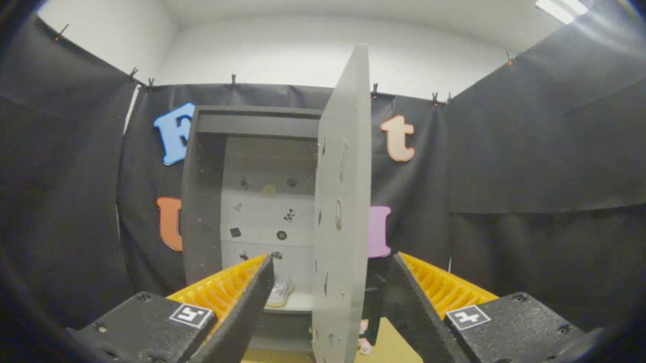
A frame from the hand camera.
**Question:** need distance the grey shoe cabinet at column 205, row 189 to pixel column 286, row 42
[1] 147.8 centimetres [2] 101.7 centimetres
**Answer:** [1] 147.8 centimetres

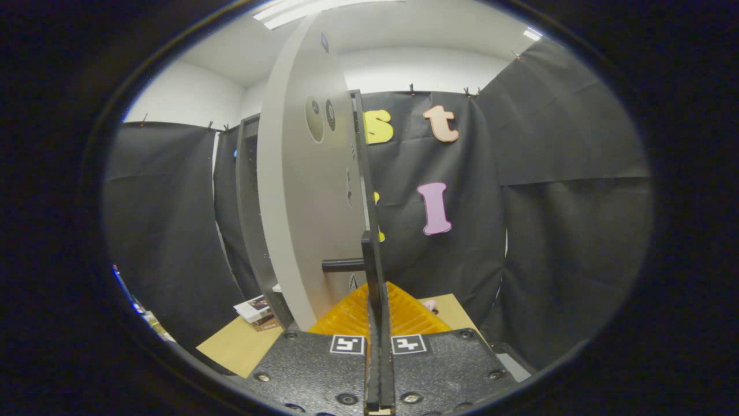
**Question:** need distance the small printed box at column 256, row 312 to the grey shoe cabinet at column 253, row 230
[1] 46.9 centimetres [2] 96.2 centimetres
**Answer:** [1] 46.9 centimetres

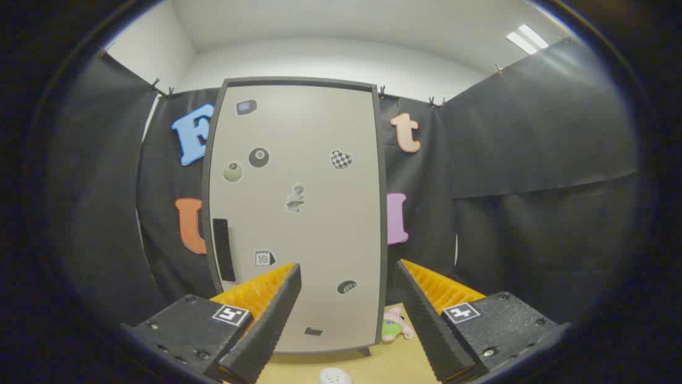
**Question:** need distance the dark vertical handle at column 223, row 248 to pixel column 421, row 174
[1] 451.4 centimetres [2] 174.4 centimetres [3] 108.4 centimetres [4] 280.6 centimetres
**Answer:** [3] 108.4 centimetres

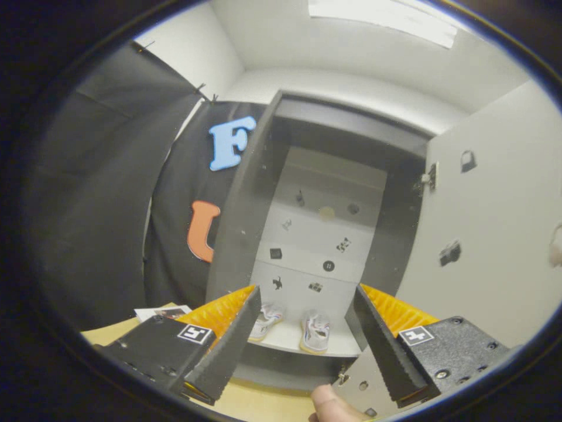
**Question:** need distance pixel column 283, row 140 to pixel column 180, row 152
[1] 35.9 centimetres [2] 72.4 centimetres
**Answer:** [2] 72.4 centimetres

